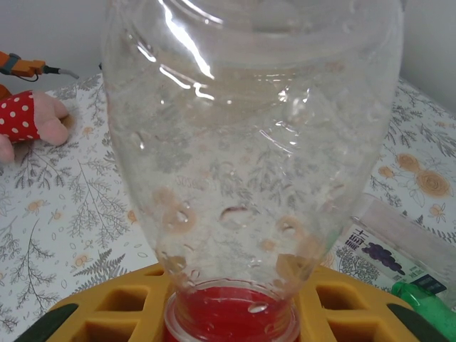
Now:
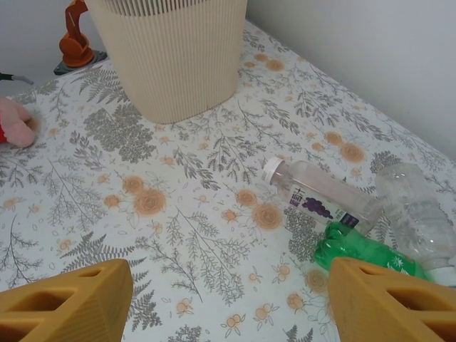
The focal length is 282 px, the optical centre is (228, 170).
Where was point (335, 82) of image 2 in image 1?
[413, 90]
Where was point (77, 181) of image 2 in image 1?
[103, 188]
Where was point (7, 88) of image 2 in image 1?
[52, 82]
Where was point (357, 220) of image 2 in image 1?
[443, 287]
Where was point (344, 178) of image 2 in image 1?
[420, 217]
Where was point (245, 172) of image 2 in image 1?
[291, 195]
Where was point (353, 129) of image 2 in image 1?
[435, 152]
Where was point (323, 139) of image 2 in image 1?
[393, 162]
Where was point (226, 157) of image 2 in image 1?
[271, 176]
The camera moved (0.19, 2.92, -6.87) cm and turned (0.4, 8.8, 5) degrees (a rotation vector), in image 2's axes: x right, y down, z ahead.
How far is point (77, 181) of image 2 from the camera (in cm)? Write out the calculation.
Same point in image 1: (103, 188)
Lens distortion: small
With the camera's turn undone = (103, 188) rotated by (-0.4, -8.8, -5) degrees = (49, 205)
Shift in x = 49 - 77 = -28 px
Pixels from centre = 49 - 228 = -179 px
Depth = (focal length * move right - pixels from centre * move ahead) / shift = (282 * 0.19 - (-179) * (-6.87)) / (-28) = (53.58 - 1229.73) / (-28) = -1176.15 / (-28) = 42.0 cm
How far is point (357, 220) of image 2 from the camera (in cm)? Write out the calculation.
Same point in image 1: (443, 287)
Lens distortion: small
With the camera's turn undone = (443, 287) rotated by (-0.4, -8.8, -5) degrees = (390, 262)
Shift in y = 262 - 220 = 42 px
Pixels from centre = 262 - 170 = 92 px
Depth = (focal length * move down - pixels from centre * move ahead) / shift = (282 * 2.92 - 92 * (-6.87)) / 42 = (823.44 - (-632.04)) / 42 = 1455.48 / 42 = 34.7 cm
